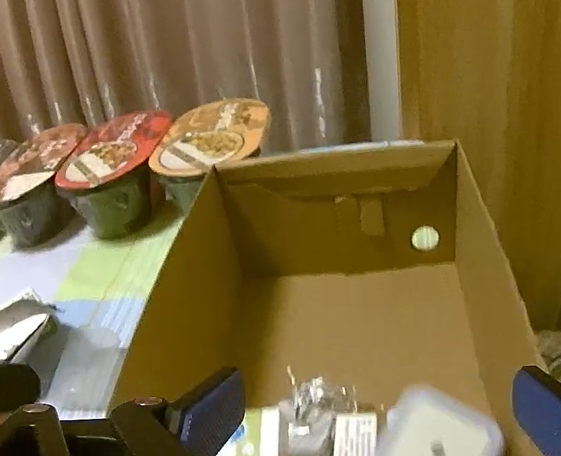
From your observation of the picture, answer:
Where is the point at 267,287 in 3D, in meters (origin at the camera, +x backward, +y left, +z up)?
(-0.486, 0.013, -0.056)

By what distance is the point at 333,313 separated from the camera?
1.461 ft

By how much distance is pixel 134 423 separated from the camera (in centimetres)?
8.6

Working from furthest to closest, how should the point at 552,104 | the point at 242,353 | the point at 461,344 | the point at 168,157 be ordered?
the point at 552,104
the point at 168,157
the point at 242,353
the point at 461,344

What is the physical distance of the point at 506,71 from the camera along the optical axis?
62.1cm

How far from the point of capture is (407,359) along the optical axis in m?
0.389

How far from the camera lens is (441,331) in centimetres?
40.4

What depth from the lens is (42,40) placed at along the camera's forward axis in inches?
54.67

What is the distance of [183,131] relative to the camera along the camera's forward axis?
618 mm

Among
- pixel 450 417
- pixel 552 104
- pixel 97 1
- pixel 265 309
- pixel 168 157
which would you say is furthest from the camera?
pixel 97 1

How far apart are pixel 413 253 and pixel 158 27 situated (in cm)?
126.0

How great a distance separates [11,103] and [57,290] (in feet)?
4.464

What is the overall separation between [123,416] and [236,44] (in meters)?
1.495

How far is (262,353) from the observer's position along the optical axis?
422 millimetres

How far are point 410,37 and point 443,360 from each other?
42.2cm

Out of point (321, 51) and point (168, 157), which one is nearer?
point (168, 157)

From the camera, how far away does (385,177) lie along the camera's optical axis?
41.8 centimetres

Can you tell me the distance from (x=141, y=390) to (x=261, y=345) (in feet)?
0.564

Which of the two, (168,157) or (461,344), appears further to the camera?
(168,157)

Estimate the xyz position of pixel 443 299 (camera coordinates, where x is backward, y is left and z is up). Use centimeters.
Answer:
(-43.3, -14.2, -6.3)

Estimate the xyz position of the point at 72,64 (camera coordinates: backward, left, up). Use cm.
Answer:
(-145.6, 66.1, 50.0)

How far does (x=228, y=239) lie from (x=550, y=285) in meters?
0.648

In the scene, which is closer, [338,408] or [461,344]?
[338,408]
